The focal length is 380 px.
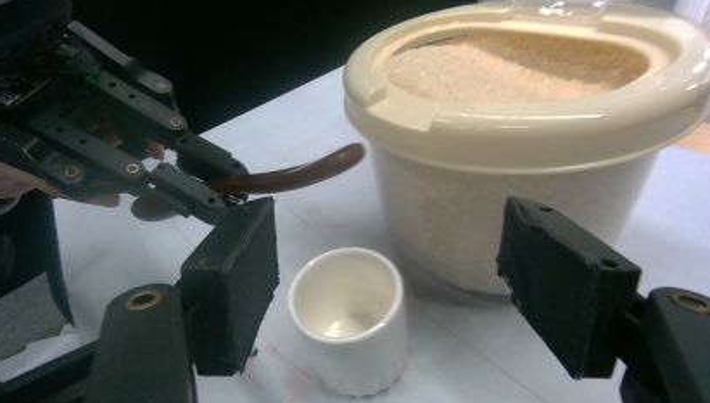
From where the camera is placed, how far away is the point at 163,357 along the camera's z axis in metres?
0.054

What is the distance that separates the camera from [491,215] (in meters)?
0.196

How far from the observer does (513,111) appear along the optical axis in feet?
0.526

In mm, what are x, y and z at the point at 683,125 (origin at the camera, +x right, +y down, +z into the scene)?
(145, -34, 164)

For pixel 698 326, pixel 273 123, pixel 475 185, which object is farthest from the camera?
pixel 273 123

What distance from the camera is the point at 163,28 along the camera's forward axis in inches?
34.14

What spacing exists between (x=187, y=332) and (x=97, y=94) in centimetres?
16.8

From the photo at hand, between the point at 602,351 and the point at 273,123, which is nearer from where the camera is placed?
the point at 602,351

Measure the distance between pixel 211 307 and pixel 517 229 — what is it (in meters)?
0.071

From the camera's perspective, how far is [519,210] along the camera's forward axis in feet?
0.304

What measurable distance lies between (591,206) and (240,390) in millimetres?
236

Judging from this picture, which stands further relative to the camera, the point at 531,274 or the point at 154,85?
the point at 154,85

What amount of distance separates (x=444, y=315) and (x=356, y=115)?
0.150 m

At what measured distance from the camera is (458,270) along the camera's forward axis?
0.240 m

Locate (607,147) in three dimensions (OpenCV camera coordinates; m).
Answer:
(0.106, -0.023, 0.157)

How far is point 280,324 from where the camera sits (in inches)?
10.89

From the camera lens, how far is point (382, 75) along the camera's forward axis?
0.222m

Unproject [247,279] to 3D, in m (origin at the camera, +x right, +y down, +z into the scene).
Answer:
(-0.022, 0.016, 0.079)

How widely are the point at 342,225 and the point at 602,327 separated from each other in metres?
0.284

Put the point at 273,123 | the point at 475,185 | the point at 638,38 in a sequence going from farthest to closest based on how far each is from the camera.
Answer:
1. the point at 273,123
2. the point at 638,38
3. the point at 475,185

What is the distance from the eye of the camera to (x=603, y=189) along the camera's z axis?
0.609 feet

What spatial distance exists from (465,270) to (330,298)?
8.8 cm

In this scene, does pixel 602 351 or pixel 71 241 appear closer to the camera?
pixel 602 351
